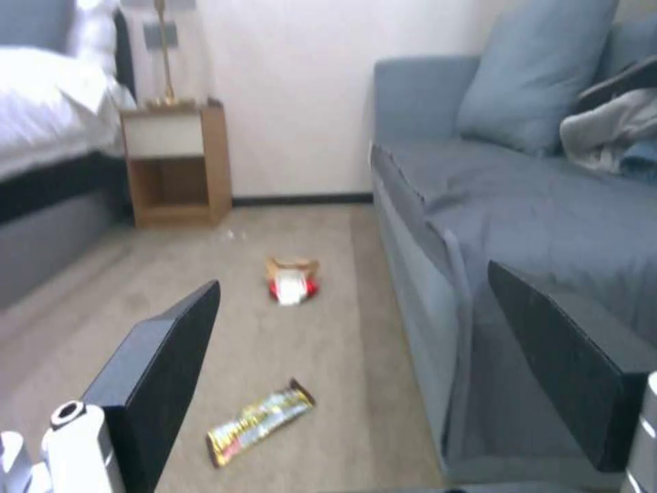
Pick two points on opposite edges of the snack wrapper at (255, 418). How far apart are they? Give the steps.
Real size ≈ 7.1 cm
Edges: (247, 406), (266, 436)
Apparent size = √((266 - 247)² + (436 - 406)²) = 36 px
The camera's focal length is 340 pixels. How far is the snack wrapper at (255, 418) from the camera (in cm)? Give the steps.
Depth = focal length · real size / apparent size = 340 · 7.1 / 36 = 67.1 cm
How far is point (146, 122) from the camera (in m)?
1.55
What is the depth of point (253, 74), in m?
1.81
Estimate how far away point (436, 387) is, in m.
0.49
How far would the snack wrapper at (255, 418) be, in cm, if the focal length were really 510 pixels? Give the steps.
Depth = focal length · real size / apparent size = 510 · 7.1 / 36 = 100.6 cm
